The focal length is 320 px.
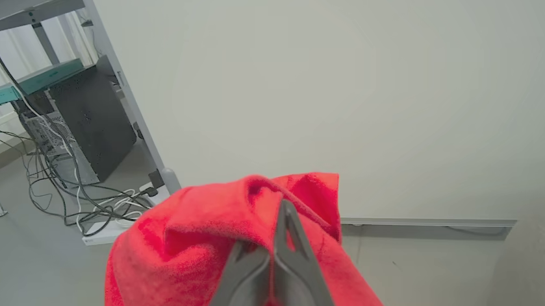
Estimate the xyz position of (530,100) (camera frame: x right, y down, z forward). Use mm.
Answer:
(453, -92, 565)

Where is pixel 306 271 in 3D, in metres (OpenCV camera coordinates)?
(0.008, 0.028, 0.072)

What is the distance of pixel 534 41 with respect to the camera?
1.719ft

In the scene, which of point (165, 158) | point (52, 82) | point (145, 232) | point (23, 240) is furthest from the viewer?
point (52, 82)

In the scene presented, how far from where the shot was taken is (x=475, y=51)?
0.553 m

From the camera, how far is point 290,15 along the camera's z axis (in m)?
0.604

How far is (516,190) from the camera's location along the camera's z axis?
64.6cm

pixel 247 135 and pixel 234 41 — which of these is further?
pixel 247 135

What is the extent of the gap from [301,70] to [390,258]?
0.486 meters

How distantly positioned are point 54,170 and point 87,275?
2.254 ft

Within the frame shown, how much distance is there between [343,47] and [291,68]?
10.6 centimetres

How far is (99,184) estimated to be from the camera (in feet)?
4.867

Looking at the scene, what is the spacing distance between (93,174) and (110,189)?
12.9 centimetres

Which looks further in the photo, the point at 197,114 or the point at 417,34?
the point at 197,114

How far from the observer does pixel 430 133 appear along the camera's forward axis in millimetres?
637

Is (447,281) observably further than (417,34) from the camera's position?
Yes

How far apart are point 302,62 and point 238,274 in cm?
60.4

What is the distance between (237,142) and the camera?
767 millimetres

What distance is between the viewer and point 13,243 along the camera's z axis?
3.809 ft

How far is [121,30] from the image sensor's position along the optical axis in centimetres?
70.4

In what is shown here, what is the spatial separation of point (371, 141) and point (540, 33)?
0.319m

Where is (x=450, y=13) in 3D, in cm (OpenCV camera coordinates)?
(29.0, -22.6, 53.8)

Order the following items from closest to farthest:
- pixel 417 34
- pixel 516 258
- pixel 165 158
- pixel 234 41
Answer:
pixel 516 258, pixel 417 34, pixel 234 41, pixel 165 158
